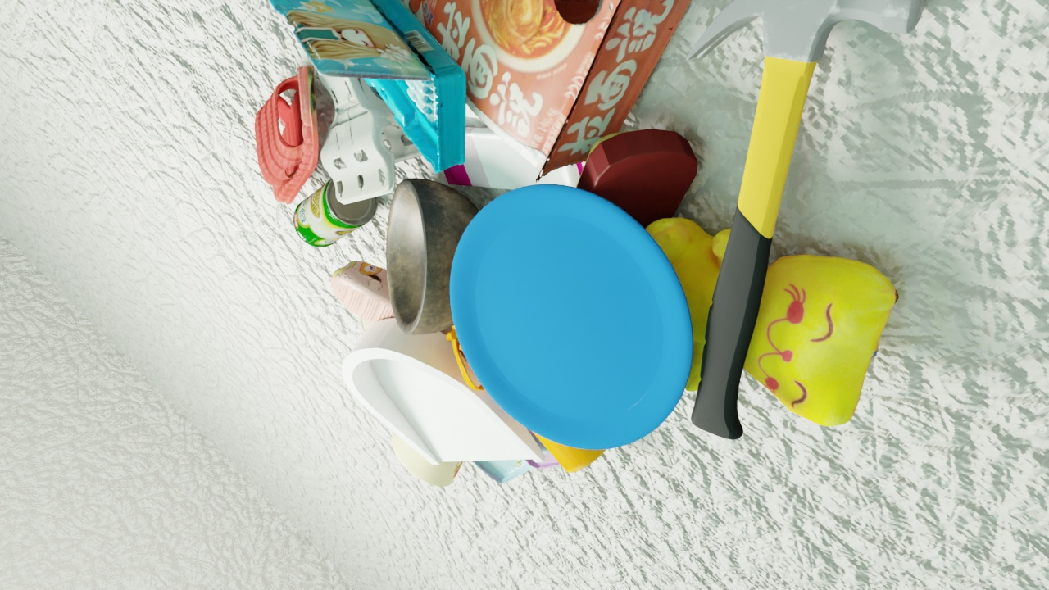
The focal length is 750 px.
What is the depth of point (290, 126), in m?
0.85
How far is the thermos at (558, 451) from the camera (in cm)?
86.2
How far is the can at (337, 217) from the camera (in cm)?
93.4
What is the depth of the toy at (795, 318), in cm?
58.7
